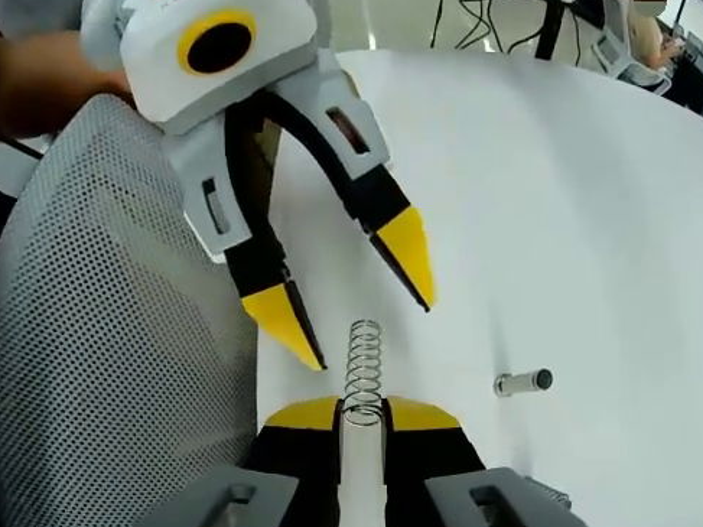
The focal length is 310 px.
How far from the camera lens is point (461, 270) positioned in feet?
0.712

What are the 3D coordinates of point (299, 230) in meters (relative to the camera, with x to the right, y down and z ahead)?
(-0.042, -0.027, 0.247)

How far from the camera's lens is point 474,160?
0.261m

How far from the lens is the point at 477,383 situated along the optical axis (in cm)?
18.2

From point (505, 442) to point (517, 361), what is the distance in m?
0.058

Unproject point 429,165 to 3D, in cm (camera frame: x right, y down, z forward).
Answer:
(7.1, -8.9, 26.2)

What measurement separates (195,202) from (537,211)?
0.258m

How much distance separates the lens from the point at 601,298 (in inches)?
7.55

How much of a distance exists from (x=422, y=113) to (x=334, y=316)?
0.233 metres

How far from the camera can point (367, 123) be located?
12.5 centimetres

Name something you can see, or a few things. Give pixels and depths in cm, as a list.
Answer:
- metal pin [521,381]: 14.4 cm

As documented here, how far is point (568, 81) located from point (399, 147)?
345 mm

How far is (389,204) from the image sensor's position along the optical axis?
126mm

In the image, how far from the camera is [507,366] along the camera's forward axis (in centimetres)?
18.4

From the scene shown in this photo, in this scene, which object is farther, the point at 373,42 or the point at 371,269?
the point at 373,42

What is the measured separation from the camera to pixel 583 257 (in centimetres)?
20.8

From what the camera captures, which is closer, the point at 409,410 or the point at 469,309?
the point at 409,410

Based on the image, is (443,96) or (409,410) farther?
(443,96)
